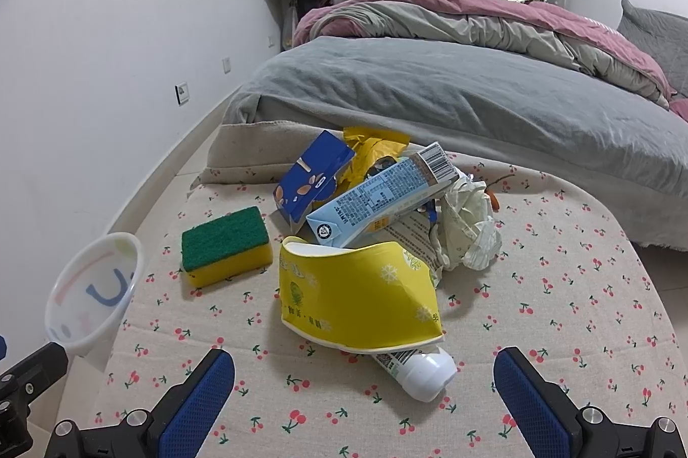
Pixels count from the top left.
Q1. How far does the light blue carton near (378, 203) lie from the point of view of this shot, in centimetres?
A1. Maybe 21.7cm.

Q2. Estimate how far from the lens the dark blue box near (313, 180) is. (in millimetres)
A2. Depth: 295mm.

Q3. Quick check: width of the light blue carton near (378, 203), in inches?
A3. I'd put it at 1.4in.

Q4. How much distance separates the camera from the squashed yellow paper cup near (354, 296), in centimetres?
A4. Somewhere near 18.2cm.

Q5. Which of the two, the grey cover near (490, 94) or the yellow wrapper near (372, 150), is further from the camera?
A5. The grey cover is the more distant one.

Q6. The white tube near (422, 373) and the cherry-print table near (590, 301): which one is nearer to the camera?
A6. The nearer one is the white tube.

